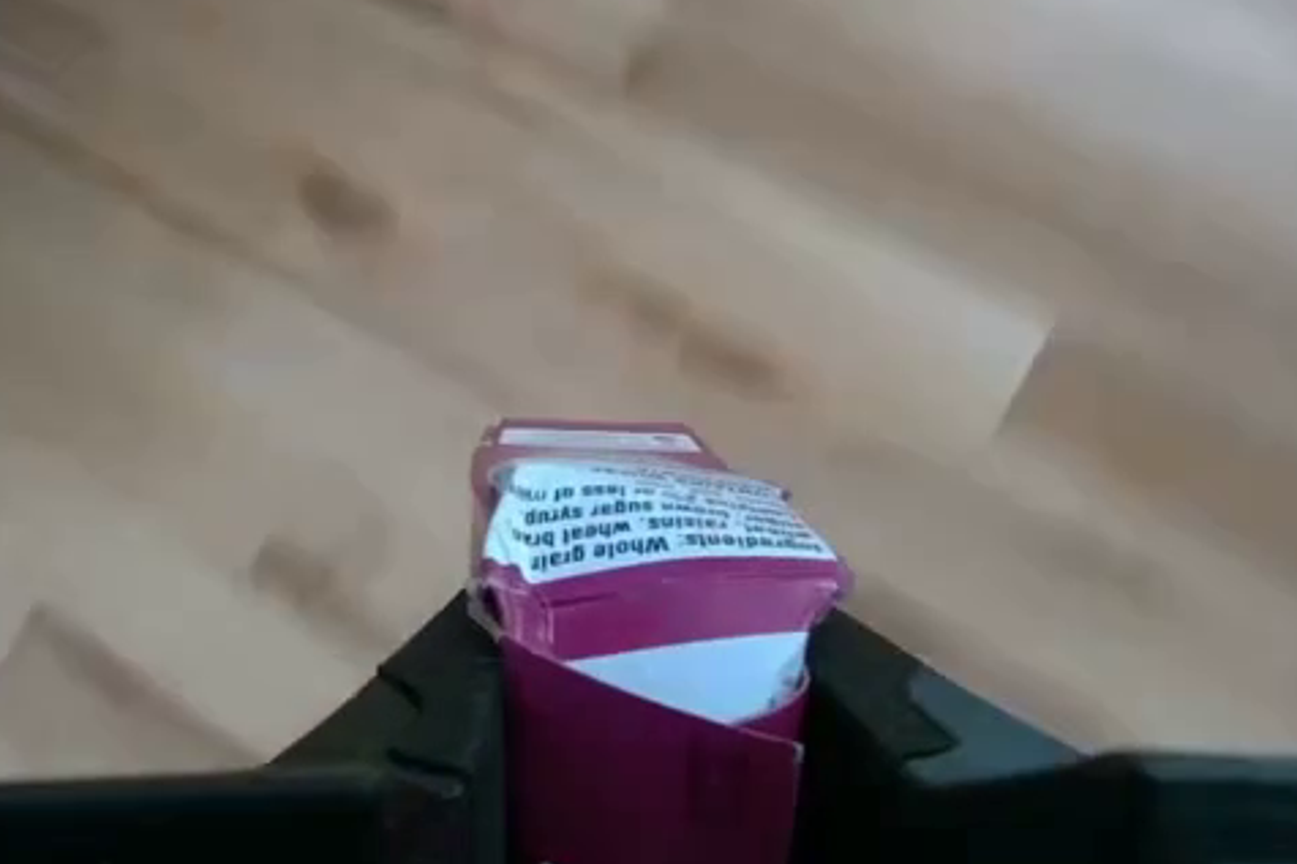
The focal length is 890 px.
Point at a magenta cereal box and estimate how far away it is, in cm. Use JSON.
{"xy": [647, 636], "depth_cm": 7.8}
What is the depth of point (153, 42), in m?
0.304
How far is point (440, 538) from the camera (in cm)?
26.3
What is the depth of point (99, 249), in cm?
29.6
